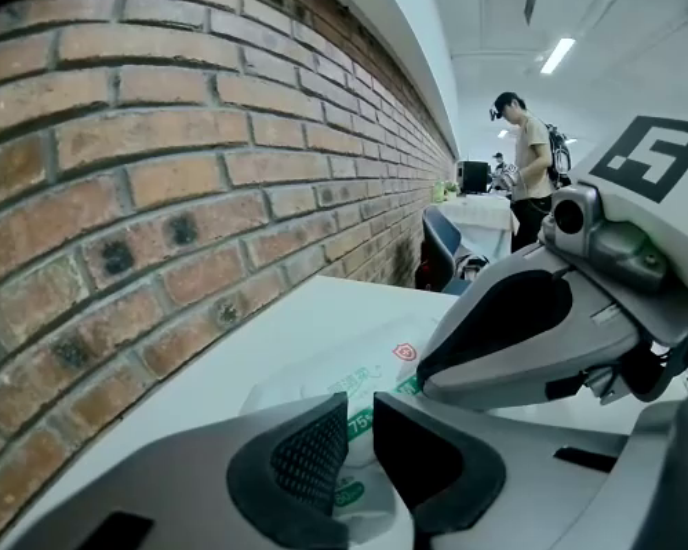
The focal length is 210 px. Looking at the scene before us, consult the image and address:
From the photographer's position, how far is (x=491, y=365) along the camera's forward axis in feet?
0.25

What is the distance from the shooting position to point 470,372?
80 mm

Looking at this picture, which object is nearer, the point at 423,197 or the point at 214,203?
the point at 214,203

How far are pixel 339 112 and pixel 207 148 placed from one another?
0.36 meters

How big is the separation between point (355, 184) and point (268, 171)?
28.8 cm

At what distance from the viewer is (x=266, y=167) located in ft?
0.99

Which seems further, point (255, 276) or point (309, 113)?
point (309, 113)

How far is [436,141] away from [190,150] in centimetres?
214.3

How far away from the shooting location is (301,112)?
0.34 m

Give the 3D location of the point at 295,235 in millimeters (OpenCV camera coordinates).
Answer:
(-88, -73, 376)

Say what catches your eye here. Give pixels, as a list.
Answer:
- person [525, 126]

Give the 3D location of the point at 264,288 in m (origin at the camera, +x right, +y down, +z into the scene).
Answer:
(-0.129, 0.021, 0.325)

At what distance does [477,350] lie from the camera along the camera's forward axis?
0.09m

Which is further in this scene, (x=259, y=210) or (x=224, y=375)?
(x=259, y=210)

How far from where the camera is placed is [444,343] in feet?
0.34

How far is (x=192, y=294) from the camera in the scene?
227 mm

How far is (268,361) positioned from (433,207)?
923 millimetres

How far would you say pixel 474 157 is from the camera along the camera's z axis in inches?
149.23
